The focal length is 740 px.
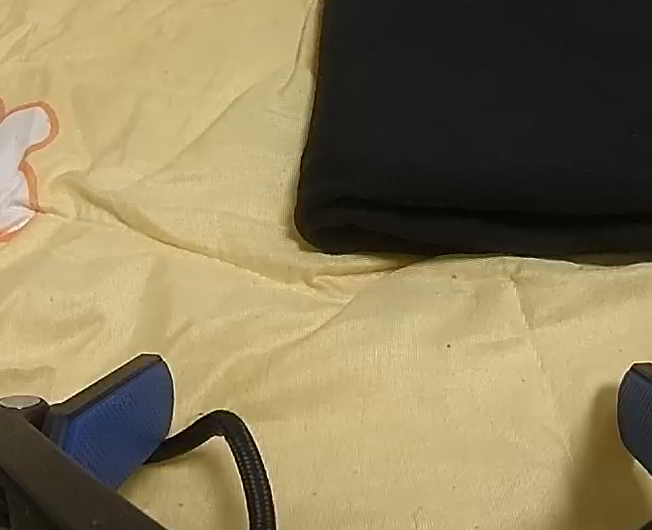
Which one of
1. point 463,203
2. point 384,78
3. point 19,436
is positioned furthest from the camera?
point 384,78

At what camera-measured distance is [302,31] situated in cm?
23.0

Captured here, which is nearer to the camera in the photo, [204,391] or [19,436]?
[19,436]

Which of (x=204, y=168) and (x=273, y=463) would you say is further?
(x=204, y=168)

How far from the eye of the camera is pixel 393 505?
13.9cm

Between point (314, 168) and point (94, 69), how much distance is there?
10.1cm

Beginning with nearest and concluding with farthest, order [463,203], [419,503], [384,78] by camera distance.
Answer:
[419,503]
[463,203]
[384,78]

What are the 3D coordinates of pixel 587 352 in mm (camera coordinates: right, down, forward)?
(57, 20, 154)

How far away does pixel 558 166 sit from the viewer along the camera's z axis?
162 mm

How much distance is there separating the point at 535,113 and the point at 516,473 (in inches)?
3.45

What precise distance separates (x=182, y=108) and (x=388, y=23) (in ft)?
0.215

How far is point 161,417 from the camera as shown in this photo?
13.6 cm

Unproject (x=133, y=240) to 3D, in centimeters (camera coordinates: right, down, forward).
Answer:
(-4.9, -0.6, 18.3)

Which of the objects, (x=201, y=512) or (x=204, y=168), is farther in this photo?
(x=204, y=168)

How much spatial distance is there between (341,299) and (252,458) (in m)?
0.043

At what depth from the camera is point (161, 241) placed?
0.181m

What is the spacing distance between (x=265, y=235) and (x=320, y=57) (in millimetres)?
56

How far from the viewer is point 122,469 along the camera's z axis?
0.121 m

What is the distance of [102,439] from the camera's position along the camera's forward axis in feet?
0.372

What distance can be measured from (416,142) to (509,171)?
0.076 ft

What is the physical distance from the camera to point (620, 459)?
0.140 m

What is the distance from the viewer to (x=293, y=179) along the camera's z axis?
0.191 meters

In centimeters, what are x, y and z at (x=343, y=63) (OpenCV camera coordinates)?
(0.4, -5.4, 19.3)
